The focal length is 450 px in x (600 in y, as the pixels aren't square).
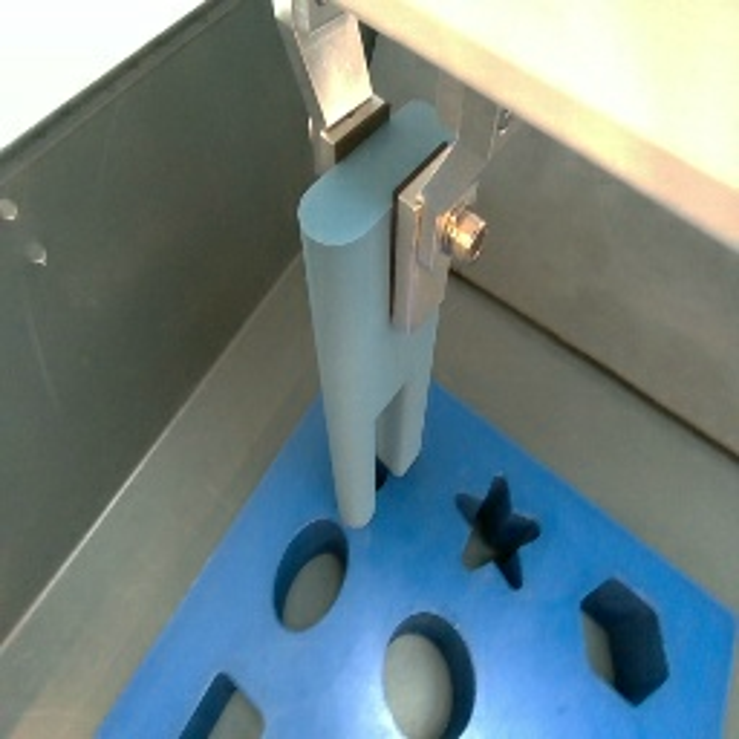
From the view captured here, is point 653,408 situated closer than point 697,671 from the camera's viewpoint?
No

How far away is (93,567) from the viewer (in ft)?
0.876

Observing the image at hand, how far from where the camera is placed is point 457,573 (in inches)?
8.95

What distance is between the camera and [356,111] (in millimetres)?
130

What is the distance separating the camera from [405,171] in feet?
0.404

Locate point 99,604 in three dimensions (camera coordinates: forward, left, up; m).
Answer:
(0.259, 0.152, -0.103)

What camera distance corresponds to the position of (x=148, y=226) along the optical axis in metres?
0.259

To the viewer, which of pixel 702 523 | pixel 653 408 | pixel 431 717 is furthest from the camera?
pixel 653 408

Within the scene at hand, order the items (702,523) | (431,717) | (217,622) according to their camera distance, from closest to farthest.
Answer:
1. (217,622)
2. (431,717)
3. (702,523)

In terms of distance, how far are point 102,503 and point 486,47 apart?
0.964ft

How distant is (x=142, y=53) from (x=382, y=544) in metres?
0.230

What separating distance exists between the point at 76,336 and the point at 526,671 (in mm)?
262

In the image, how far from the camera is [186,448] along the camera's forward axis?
301mm

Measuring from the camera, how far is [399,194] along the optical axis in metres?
0.115

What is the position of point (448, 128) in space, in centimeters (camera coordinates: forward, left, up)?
(12.9, -2.5, 5.2)

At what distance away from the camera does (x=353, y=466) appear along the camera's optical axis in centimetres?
18.8

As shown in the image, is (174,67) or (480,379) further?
(480,379)

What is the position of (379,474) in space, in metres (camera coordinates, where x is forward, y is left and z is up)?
(0.263, -0.011, -0.046)

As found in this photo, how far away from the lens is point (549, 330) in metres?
0.347

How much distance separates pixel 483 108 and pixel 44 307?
0.225 meters

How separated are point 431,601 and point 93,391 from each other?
206mm

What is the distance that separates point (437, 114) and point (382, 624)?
17.2 cm
